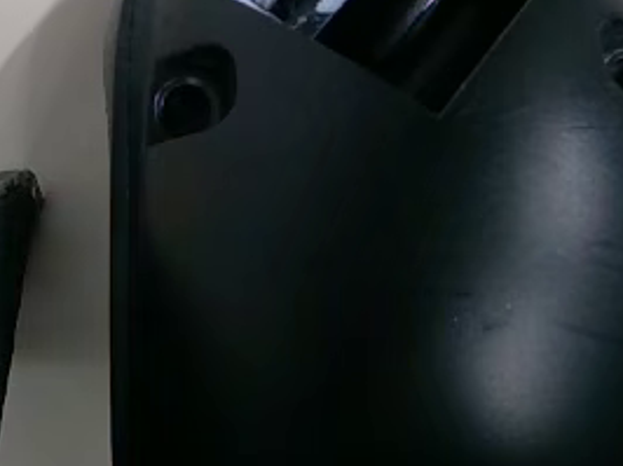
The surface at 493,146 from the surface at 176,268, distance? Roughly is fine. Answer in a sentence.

distance from the surface at 493,146 to the surface at 176,268 is roughly 3 cm

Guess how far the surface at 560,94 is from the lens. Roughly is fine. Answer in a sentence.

The depth of the surface at 560,94 is 9 cm.

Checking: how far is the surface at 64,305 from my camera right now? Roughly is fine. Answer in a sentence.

The surface at 64,305 appears at a camera distance of 10 cm.

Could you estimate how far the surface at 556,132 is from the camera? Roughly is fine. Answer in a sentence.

In camera coordinates, the surface at 556,132 has a depth of 9 cm.

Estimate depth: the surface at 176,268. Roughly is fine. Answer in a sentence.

The range from the camera to the surface at 176,268 is 8 cm.

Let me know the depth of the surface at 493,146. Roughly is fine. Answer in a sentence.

The camera's distance to the surface at 493,146 comes out to 9 cm.

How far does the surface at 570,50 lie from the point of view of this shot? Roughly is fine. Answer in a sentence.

The camera sees the surface at 570,50 at a depth of 9 cm.

